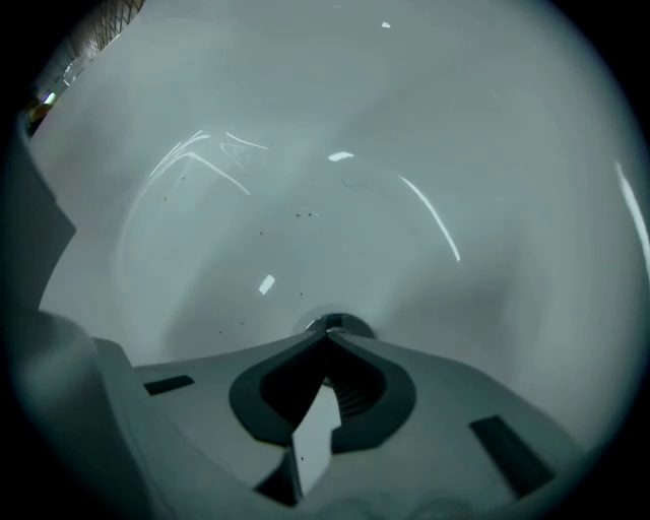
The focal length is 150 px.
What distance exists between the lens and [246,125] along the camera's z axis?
0.175 metres

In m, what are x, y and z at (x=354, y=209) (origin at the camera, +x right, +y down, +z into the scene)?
(0.028, -0.047, 0.141)

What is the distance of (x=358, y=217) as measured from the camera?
0.139 m

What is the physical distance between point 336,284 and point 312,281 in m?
0.022

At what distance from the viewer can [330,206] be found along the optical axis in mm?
143

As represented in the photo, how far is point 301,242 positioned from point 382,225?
0.254 ft

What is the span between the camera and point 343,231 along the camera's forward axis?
0.138 meters

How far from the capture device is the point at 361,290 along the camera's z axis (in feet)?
0.426

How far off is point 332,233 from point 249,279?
0.298 feet

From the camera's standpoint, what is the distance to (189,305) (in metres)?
0.136

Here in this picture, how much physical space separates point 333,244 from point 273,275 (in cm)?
6.2

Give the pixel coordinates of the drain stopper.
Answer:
(352, 324)

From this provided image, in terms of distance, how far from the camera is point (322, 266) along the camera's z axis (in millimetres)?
133

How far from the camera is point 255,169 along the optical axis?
16.1 centimetres

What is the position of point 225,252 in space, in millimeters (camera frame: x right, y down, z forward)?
(-105, -7, 145)
